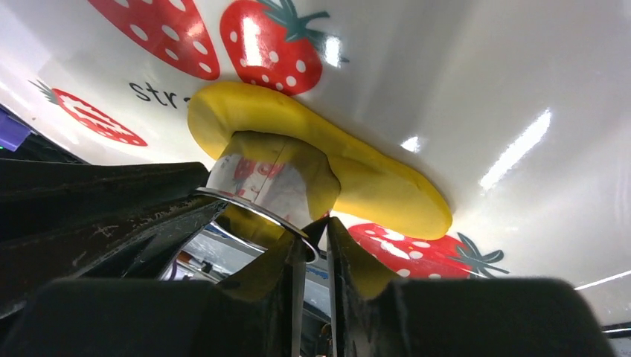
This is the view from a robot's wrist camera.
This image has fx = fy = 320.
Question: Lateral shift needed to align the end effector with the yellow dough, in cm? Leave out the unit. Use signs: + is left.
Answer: -2.9

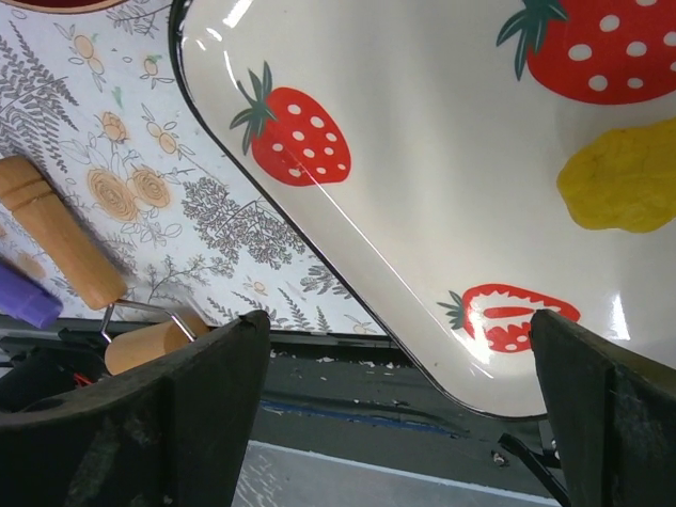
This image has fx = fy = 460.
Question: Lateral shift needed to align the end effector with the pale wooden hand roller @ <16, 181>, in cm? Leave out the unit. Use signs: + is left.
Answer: 25.3

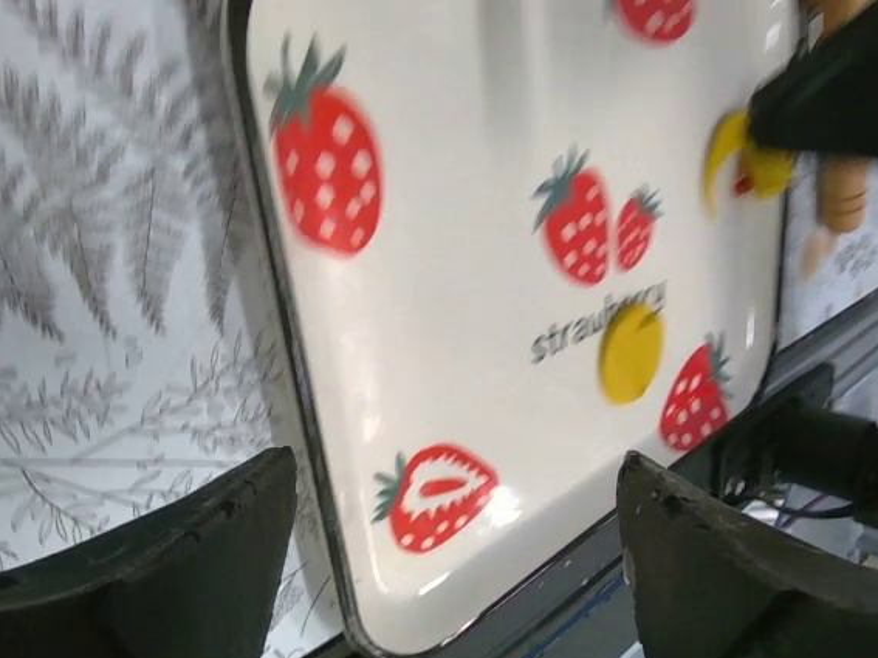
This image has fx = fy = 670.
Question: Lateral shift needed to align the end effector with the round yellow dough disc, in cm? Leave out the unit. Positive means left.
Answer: -9.4

